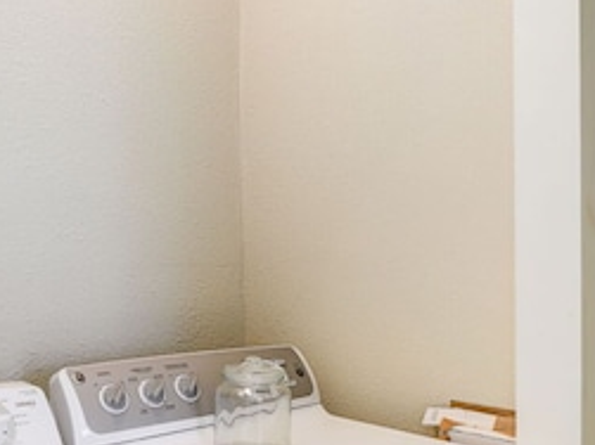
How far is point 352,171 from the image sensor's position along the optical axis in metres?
1.40

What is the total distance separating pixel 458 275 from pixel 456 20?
19.5 inches

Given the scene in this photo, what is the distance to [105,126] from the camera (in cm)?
128

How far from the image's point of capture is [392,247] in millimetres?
1331

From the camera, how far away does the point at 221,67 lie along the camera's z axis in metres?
1.60

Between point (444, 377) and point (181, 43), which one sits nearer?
point (444, 377)

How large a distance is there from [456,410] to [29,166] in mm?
971

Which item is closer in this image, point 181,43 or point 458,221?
point 458,221

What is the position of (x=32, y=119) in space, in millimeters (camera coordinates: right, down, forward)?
(-553, -214, 1147)

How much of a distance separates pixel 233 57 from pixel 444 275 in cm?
81

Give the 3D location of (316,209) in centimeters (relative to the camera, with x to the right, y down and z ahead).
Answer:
(2, -2, 145)

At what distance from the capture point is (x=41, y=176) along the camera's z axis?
1150mm

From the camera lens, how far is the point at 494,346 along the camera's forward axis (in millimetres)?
1197

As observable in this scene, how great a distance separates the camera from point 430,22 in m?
1.31

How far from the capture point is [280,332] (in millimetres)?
1498

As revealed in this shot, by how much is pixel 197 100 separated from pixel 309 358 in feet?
2.31

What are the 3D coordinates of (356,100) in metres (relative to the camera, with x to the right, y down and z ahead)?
(0.11, -0.26, 1.41)

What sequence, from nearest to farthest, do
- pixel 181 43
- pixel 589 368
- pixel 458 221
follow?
1. pixel 589 368
2. pixel 458 221
3. pixel 181 43

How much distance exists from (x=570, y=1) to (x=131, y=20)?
2.81 feet

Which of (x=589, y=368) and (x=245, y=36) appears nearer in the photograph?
(x=589, y=368)

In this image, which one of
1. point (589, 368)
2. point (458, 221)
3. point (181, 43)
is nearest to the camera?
point (589, 368)

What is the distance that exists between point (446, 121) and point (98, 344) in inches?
33.3

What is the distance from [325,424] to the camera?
122 cm
